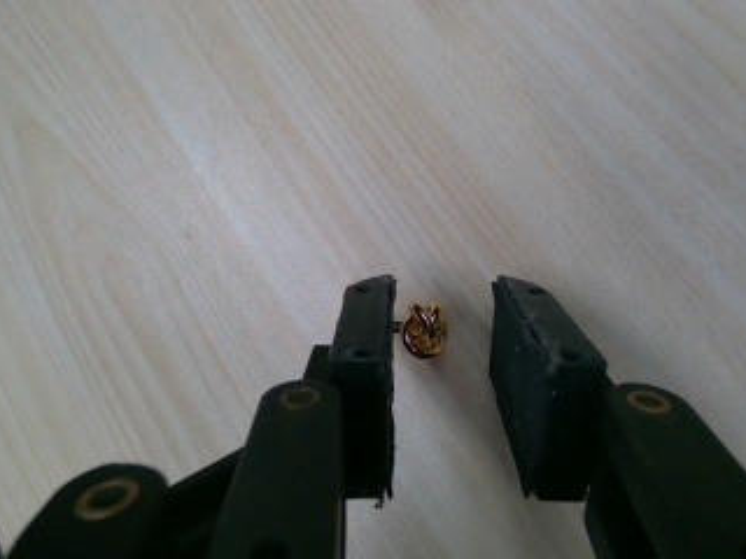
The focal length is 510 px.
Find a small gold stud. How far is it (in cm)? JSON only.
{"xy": [425, 327], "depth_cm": 11.2}
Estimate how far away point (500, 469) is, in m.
0.11
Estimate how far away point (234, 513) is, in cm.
5.1
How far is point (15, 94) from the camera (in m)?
0.15
